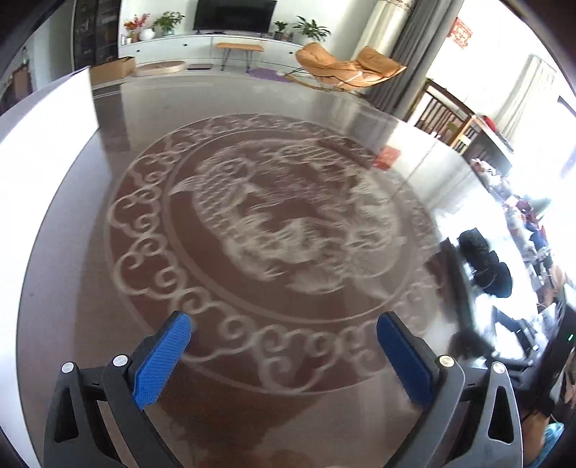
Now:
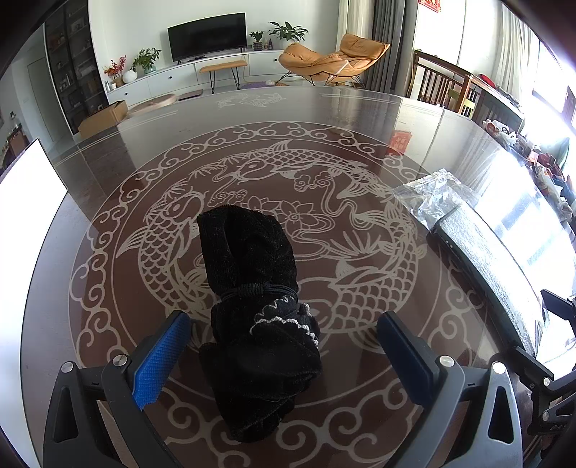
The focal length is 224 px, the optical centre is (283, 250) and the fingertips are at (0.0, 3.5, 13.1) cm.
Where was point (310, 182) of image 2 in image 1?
[331, 175]
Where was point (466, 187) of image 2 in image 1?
[444, 211]
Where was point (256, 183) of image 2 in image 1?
[293, 166]
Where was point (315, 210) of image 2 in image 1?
[335, 196]
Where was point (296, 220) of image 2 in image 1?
[323, 199]
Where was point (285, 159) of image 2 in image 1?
[312, 153]
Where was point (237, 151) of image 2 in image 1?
[275, 136]
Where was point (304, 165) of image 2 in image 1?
[327, 161]
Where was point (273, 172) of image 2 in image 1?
[304, 161]
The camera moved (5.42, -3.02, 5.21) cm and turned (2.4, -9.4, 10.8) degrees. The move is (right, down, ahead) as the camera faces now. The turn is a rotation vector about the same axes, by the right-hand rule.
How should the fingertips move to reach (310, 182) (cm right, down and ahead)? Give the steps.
Same point in image 1: (331, 175)
Lens distortion: small
With the camera's turn undone = (331, 175) rotated by (-2.4, 9.4, -10.8) degrees = (355, 171)
Disparity in x = 355 − 310 = 45 px
Pixels from centre = 355 − 283 = 72 px
Depth = (focal length × move right − pixels from centre × move ahead) ÷ disparity = (224 × 5.42 − 72 × 5.21) ÷ 45 = (1214.08 − 375.12) ÷ 45 = 838.96 ÷ 45 = 18.6 cm
Right of the camera ≈ 2.3 cm
Down from the camera ≈ -5.9 cm
Offset = (right, down, depth) − fingertips = (2.3, -5.9, 18.6) − (0.0, 3.5, 13.1) = (2.3, -9.4, 5.5) cm
Between the fingers? no
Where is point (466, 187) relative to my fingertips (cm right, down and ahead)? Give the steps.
Same point in image 1: (444, 211)
Lens distortion: too large to triangulate
Depth by eye ≈ 17.6 cm
Right of the camera ≈ 20.0 cm
Down from the camera ≈ -6.9 cm
Offset = (right, down, depth) − fingertips = (20.0, -6.9, 17.6) − (0.0, 3.5, 13.1) = (20.0, -10.4, 4.5) cm
Between the fingers? no
